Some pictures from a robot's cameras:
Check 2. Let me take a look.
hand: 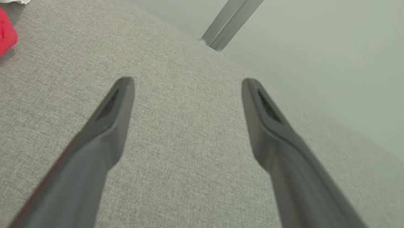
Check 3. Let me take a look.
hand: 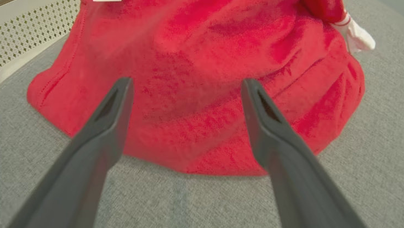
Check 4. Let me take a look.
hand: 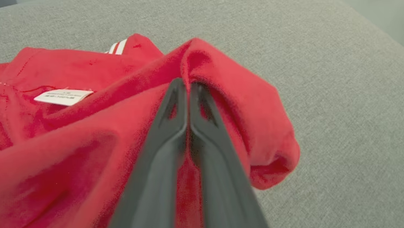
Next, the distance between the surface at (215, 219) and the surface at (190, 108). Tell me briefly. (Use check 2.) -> Close to 11.8 cm.
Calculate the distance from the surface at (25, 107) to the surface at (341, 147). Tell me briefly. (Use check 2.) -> It comes to 47.9 cm.
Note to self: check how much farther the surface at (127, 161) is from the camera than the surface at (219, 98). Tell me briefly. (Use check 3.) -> Close to 3.6 cm.
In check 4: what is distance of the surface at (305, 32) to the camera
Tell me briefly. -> 37.7 cm from the camera.
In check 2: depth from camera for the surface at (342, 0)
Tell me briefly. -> 69.0 cm.
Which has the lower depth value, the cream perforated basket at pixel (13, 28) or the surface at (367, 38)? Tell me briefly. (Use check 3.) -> The surface at (367, 38) sits closer.
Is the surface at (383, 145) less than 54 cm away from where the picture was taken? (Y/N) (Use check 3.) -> Y
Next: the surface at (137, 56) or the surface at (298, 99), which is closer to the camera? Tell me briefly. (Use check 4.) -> The nearer one is the surface at (137, 56).
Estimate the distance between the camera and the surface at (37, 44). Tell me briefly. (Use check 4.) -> The surface at (37, 44) sits about 24.3 cm away.
